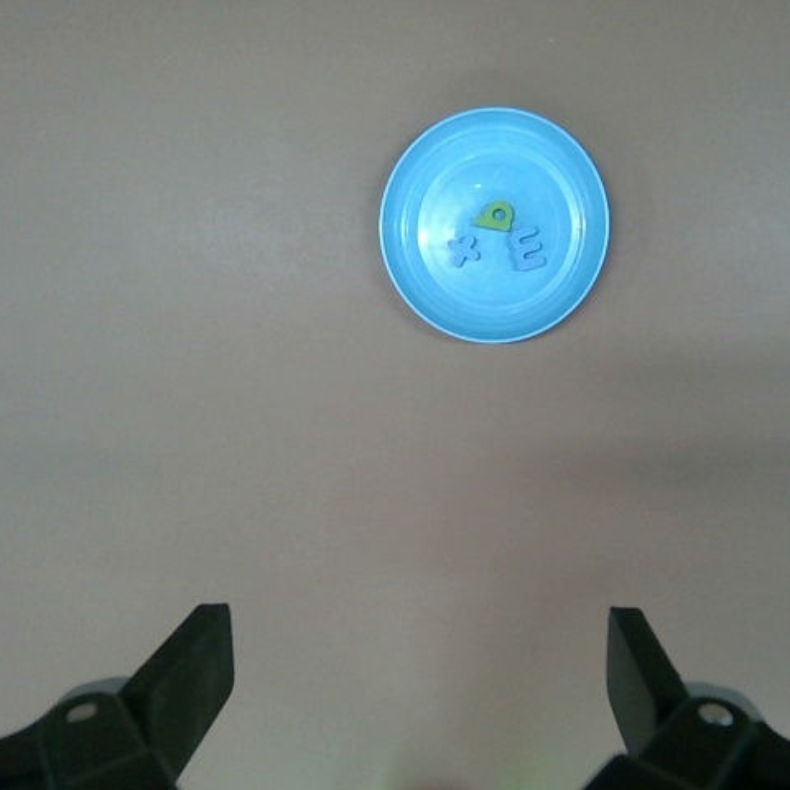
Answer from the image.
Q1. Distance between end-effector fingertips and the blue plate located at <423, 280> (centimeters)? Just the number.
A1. 44.2

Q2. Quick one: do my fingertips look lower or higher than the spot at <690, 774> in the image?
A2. higher

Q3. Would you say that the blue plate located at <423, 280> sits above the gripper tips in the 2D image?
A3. yes

